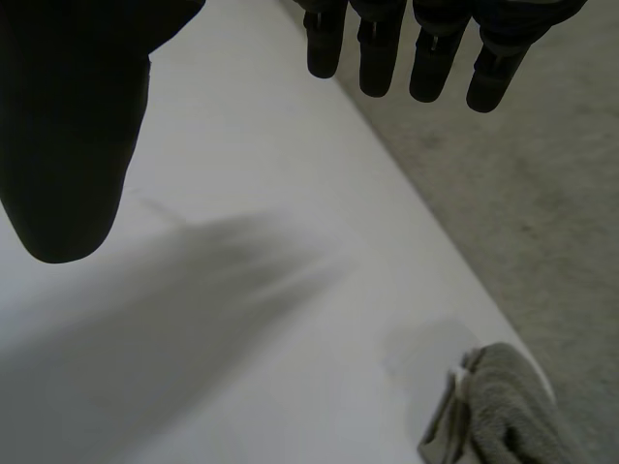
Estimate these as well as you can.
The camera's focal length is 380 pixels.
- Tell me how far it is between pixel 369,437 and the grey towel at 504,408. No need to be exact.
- About 4 in, straight-line.
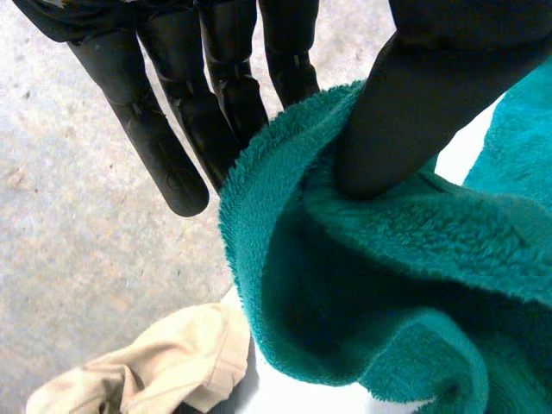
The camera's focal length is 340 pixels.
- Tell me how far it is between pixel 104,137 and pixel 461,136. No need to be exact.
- About 22 in, straight-line.
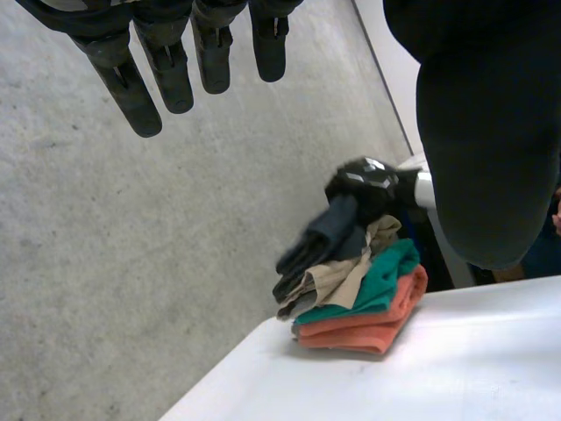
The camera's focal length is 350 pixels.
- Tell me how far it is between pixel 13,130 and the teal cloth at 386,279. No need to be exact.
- About 28 in, straight-line.
